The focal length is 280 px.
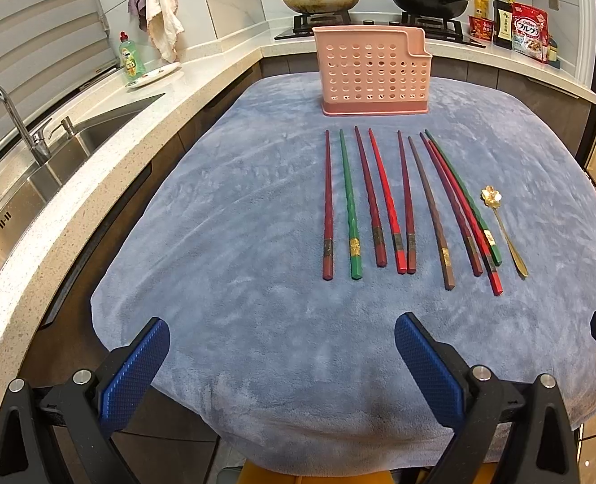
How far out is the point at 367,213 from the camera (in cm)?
27.0

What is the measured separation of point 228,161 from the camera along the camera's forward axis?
1.182ft

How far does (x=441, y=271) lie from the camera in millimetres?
217

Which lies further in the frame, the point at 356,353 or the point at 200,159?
the point at 200,159

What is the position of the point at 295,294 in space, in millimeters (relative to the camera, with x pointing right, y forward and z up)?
(-2, 222, -42)

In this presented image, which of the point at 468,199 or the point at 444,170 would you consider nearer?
the point at 468,199

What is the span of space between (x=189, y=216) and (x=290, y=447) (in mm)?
256

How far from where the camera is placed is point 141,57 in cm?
76.0

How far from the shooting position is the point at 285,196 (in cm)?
29.8

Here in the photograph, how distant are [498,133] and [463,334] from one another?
1.221 ft

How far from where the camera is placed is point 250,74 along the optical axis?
2.246 feet

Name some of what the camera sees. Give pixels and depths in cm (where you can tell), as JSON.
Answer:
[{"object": "gold flower-bowl spoon", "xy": [503, 227], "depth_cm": 23.6}, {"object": "blue-grey cloth", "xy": [234, 259], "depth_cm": 25.3}, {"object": "steel sink", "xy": [23, 196]}, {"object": "tap", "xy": [19, 125]}, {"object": "pink perforated utensil holder", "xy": [371, 73], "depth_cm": 35.2}]

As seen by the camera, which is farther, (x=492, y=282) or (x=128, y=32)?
(x=128, y=32)

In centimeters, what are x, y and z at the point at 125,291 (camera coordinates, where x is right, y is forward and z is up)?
(-17.5, 24.0, -5.2)

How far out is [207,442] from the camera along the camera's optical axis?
61.4cm

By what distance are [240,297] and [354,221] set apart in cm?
12.6

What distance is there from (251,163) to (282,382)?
27.0 centimetres

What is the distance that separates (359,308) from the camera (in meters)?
0.208
